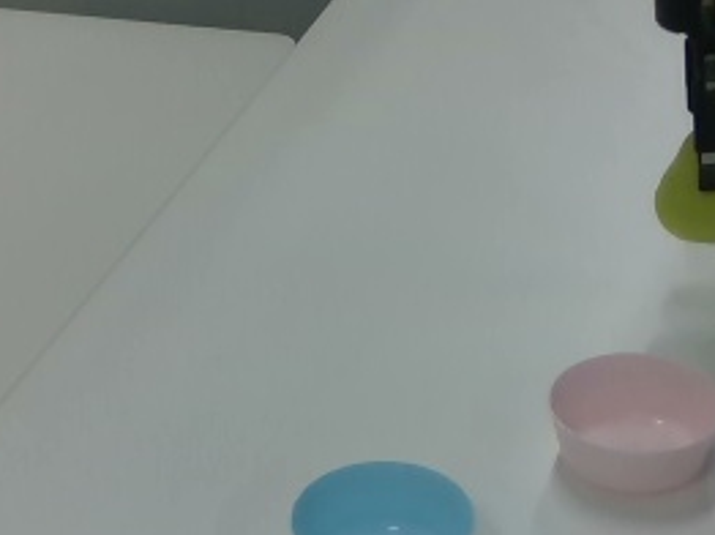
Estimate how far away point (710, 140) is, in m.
1.197
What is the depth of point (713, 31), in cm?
116.4
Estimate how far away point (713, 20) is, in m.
1.160
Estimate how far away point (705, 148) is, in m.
1.199
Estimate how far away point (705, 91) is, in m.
1.161
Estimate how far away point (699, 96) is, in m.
1.163
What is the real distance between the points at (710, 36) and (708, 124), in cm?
6.0
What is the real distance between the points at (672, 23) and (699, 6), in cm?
2.5
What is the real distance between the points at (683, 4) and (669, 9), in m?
0.013
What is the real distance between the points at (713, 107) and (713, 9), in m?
0.067
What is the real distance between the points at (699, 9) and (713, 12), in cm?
0.9
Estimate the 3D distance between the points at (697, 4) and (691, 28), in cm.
1.9
